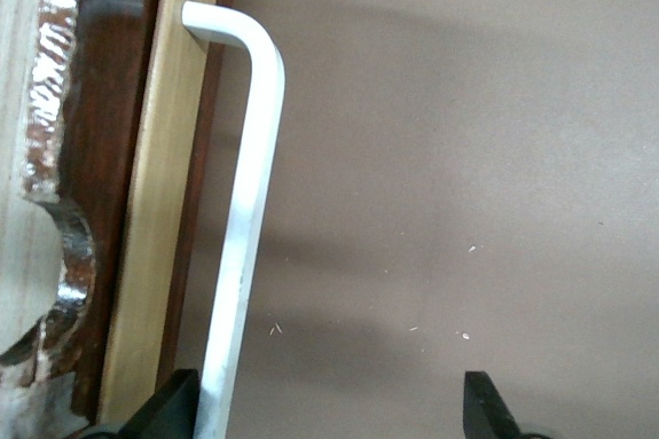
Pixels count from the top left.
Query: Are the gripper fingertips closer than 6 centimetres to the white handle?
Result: no
